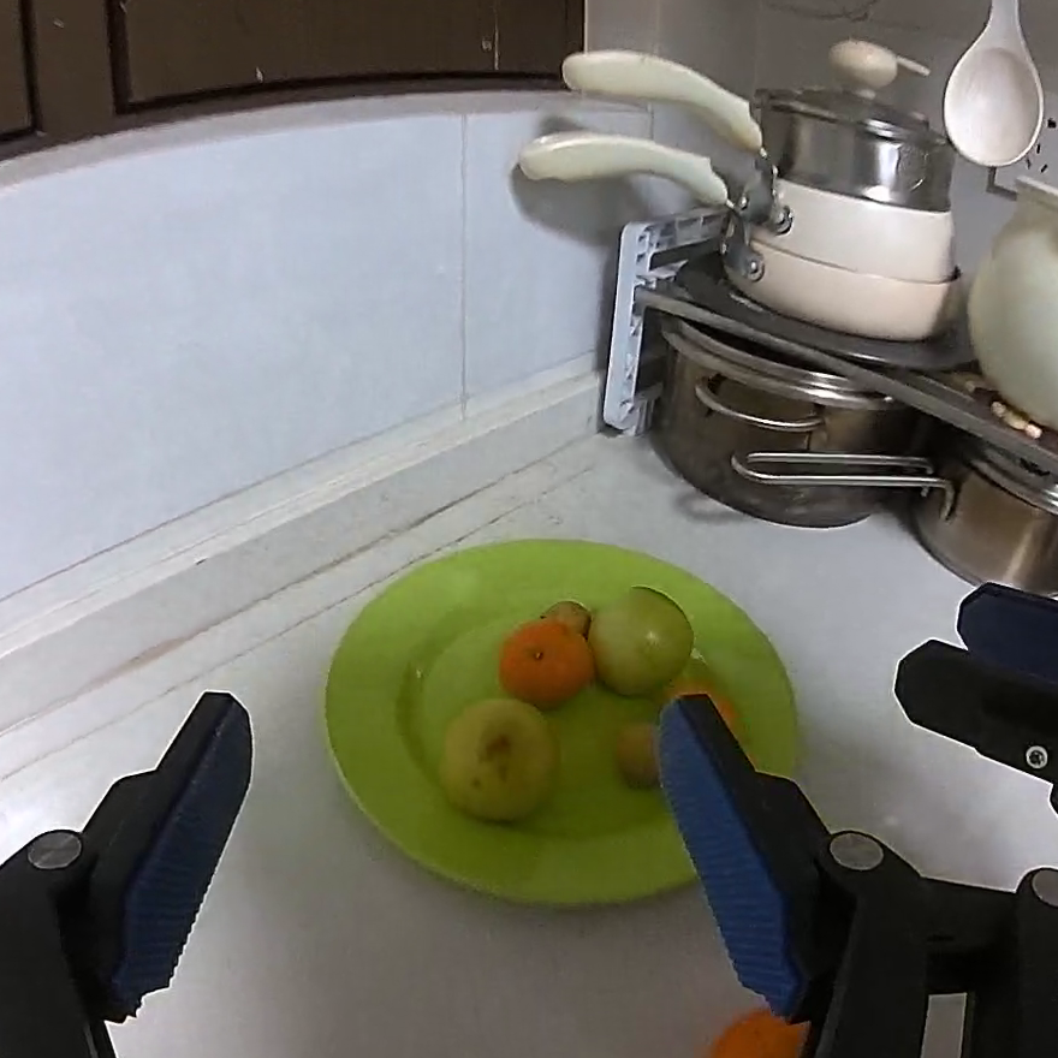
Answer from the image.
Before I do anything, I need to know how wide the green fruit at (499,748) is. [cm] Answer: Probably around 4.5 cm.
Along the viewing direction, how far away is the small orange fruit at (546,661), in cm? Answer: Its depth is about 31.7 cm.
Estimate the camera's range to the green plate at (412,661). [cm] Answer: About 35.3 cm from the camera.
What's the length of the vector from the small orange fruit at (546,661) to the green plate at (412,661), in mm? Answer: 71 mm
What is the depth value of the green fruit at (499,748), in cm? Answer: Roughly 26.2 cm from the viewpoint.
